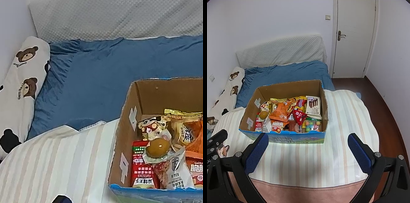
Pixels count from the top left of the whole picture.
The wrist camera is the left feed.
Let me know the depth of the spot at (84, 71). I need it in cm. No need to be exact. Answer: Depth: 130 centimeters.
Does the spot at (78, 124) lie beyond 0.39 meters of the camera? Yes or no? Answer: Yes.
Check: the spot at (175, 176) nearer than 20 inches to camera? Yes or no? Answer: Yes.
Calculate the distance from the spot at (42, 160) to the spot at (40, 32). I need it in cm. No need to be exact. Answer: Straight line: 143 centimeters.
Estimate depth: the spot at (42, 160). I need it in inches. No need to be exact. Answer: I'd say 17 inches.
